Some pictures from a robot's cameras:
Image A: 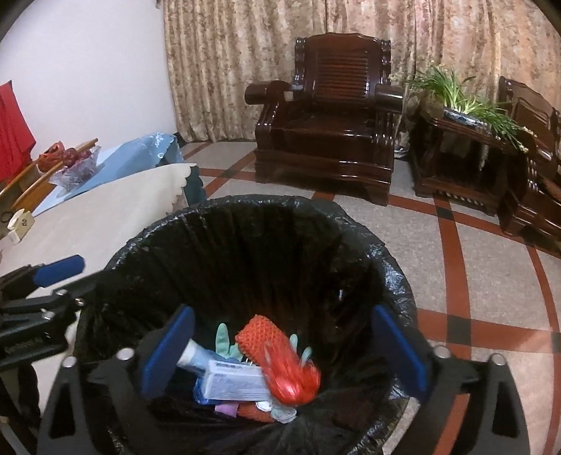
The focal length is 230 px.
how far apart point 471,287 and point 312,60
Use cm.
171.6
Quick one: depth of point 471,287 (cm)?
68.0
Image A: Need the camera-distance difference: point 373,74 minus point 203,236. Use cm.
93.8
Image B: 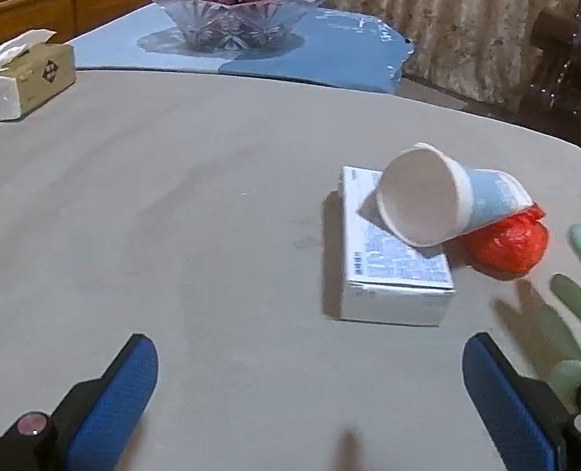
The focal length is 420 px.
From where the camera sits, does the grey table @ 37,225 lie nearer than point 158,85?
Yes.
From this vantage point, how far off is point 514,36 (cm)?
168.1
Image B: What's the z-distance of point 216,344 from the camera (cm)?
20.0
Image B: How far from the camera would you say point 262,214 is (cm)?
28.1
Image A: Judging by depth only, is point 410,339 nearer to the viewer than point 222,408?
Yes.
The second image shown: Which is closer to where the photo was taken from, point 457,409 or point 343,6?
point 457,409
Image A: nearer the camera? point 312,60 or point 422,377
point 422,377
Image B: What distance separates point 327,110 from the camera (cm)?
41.9
